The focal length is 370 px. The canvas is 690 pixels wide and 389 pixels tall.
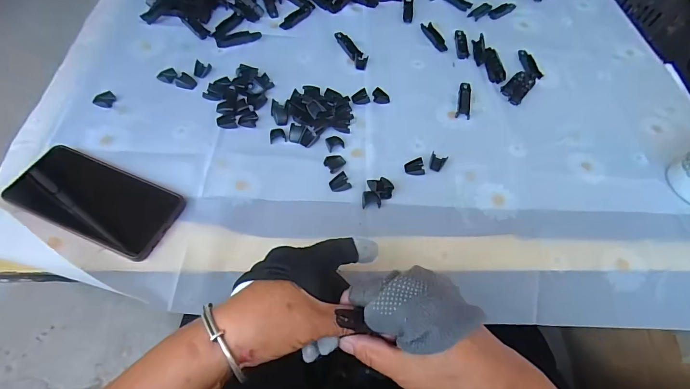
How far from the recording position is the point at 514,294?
1.242 feet

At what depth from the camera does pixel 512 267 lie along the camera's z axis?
384 millimetres

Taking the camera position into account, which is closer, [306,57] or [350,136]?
[350,136]

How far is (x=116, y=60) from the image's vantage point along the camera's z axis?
19.23 inches

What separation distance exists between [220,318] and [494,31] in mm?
579

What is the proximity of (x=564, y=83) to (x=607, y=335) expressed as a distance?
51.2cm

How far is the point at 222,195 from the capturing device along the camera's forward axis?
39.4 centimetres

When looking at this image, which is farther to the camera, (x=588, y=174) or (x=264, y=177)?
(x=588, y=174)

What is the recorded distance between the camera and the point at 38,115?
43.9 cm

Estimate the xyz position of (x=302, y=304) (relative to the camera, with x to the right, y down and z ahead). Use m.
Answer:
(-0.029, 0.077, 0.258)

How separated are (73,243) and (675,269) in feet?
1.986

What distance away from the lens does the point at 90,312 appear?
30.18 inches

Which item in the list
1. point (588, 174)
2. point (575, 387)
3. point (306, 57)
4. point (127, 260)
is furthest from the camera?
point (575, 387)

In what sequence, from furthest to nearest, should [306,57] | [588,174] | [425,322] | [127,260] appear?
[306,57] > [588,174] > [127,260] > [425,322]

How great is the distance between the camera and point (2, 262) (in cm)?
34.2

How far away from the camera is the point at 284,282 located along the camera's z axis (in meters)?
0.264

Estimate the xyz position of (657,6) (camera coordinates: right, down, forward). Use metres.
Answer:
(0.627, -0.376, 0.741)

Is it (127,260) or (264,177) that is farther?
(264,177)

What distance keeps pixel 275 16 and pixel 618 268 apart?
22.07 inches

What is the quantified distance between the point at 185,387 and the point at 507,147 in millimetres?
423

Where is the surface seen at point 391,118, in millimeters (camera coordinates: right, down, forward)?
(61, -99, 482)

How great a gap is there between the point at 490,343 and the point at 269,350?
15.1 centimetres

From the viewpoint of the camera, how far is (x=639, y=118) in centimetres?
51.5
